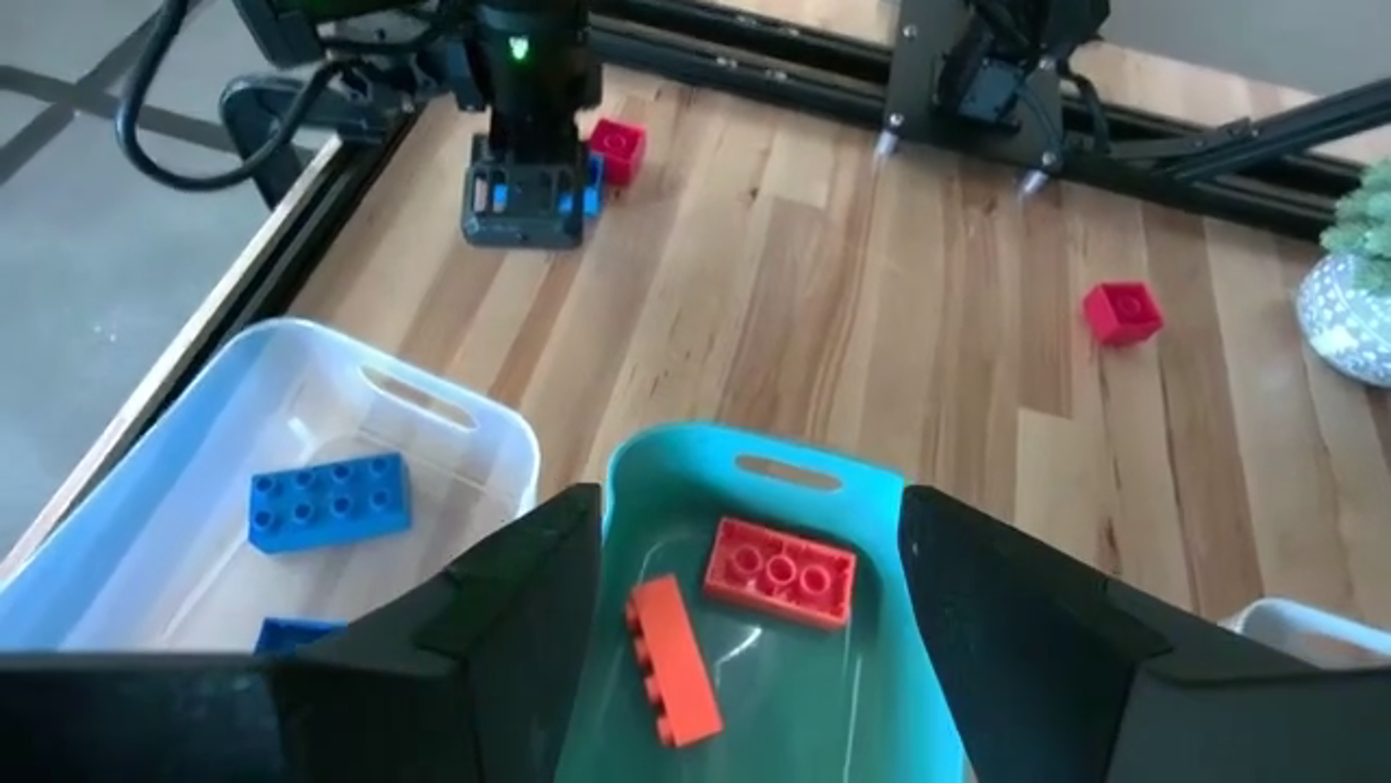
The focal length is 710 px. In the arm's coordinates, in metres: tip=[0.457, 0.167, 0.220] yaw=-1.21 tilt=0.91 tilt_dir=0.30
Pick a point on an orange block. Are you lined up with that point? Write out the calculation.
Orange block: pixel (677, 657)
Where the gripper would land if lowered vertically: (689, 708)
Gap right in the picture ≈ -0.005 m
Gap up in the picture ≈ 0.019 m
Picture right, in the arm's axes = (cos(yaw), sin(yaw)) = (cos(-1.21), sin(-1.21)) = (0.353, -0.936)
Picture up, in the arm's axes = (-sin(yaw), cos(yaw)) = (0.936, 0.353)
Move = gap right · picture right + gap up · picture up = -0.005 · (0.353, -0.936) + 0.019 · (0.936, 0.353) = (0.016, 0.011) m
New position = tip + move = (0.457, 0.167) + (0.016, 0.011) = (0.473, 0.178) m
Length of the move = √(0.016² + 0.011²) = 0.019 m
Lined up (within 0.02 m)? 0.019 < 0.02, so yes
